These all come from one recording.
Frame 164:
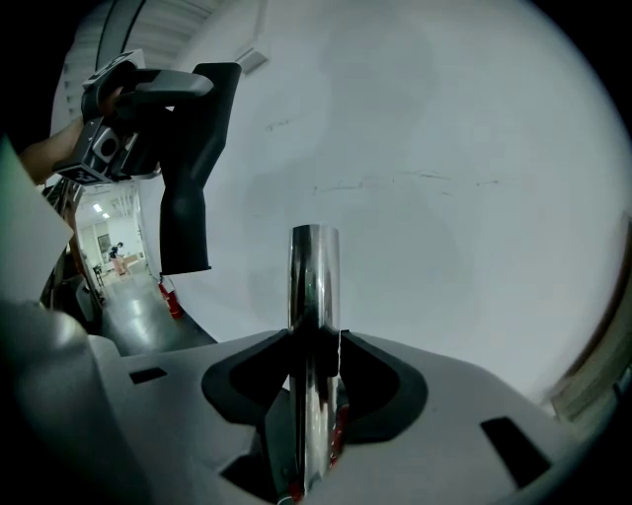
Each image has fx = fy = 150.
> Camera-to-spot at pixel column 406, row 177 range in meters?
Maybe 0.196m.
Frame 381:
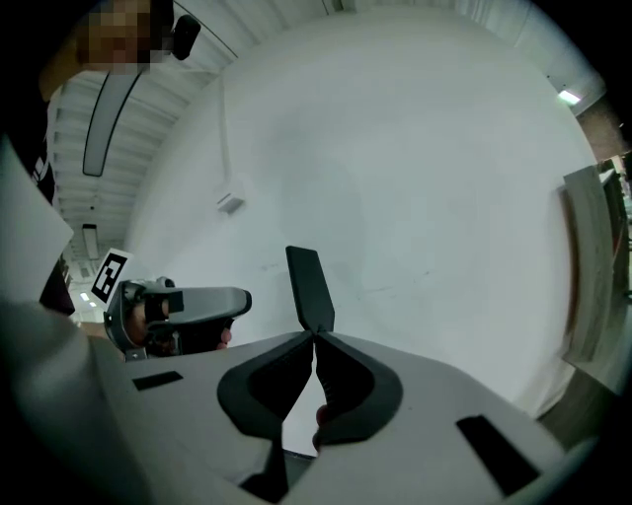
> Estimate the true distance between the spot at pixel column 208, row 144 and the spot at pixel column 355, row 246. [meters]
Roughly 0.813m in a straight line.
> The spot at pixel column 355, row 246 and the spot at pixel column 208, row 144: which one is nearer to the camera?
It looks like the spot at pixel column 355, row 246 is nearer.
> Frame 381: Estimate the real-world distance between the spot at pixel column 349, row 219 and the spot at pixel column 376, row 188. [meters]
They're about 0.100m apart.
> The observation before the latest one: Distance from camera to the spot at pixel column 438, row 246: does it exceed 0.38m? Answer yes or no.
no
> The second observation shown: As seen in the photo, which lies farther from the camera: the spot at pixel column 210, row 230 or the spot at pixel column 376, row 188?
The spot at pixel column 210, row 230 is further.
